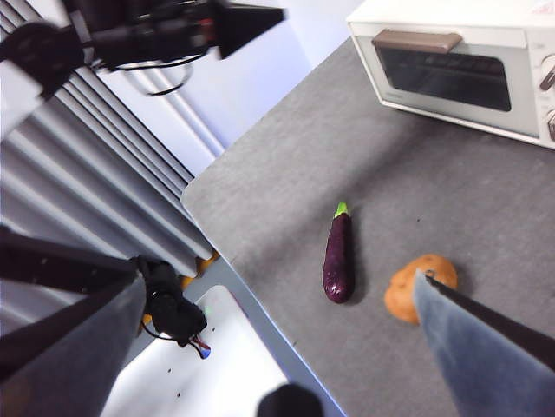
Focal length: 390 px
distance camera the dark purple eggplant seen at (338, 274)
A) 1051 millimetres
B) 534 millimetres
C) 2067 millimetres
B)

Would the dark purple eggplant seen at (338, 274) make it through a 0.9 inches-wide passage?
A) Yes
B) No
B)

